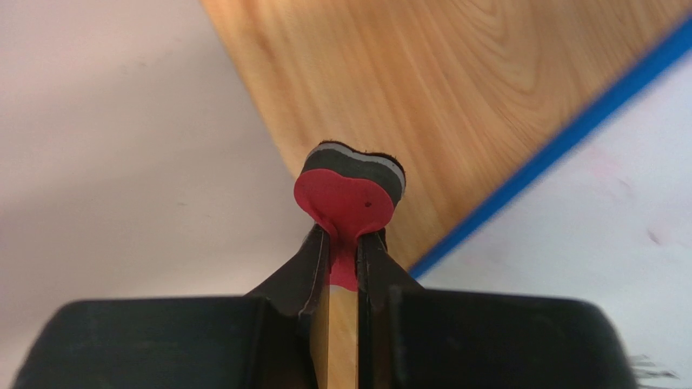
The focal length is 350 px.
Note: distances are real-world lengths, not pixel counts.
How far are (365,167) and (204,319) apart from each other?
0.10 m

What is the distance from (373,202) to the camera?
12.2 centimetres

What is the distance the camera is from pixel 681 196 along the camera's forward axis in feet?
0.64

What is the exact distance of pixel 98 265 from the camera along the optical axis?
0.548 feet

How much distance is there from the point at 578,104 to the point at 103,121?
25.4 cm

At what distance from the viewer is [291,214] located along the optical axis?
0.18 metres

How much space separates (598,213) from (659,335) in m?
0.07

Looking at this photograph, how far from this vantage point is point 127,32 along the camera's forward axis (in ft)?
0.58

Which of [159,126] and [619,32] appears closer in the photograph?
[159,126]

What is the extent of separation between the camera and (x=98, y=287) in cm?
16.7

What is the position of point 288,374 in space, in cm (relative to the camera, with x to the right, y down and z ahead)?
(-0.9, 3.2, 6.0)

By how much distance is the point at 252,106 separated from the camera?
180 millimetres

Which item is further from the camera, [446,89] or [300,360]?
[446,89]

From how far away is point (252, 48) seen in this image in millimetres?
183

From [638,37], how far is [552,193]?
10.8 cm

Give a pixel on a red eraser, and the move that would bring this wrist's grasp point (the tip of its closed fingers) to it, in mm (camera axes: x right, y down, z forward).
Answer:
(345,199), offset (2, -15, -26)

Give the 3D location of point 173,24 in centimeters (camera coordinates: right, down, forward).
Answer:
(-8.7, -8.8, 17.9)
